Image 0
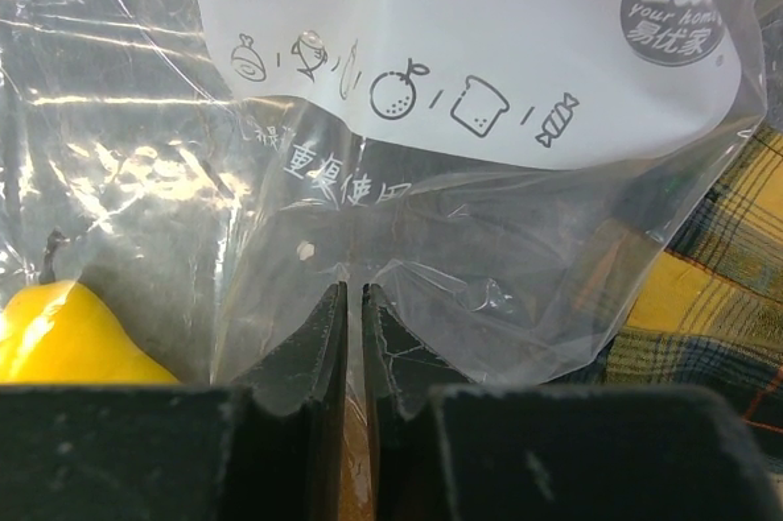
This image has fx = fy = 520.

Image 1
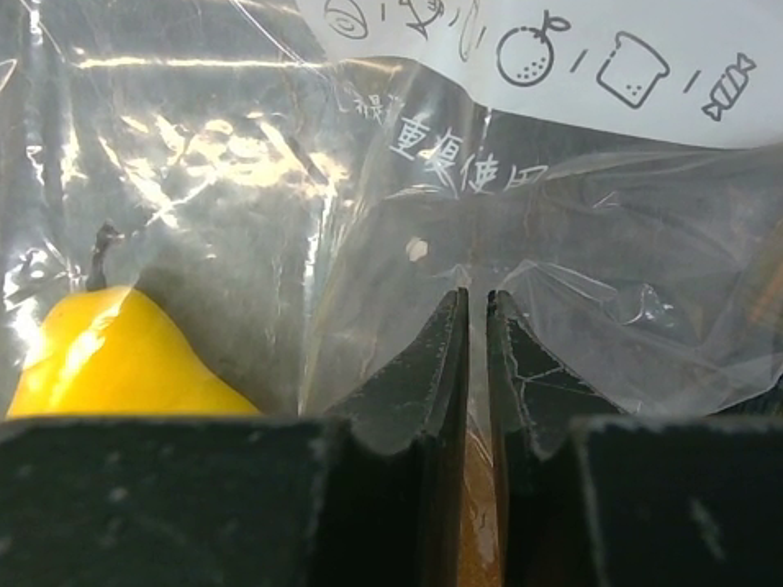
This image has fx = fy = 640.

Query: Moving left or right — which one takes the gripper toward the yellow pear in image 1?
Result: left
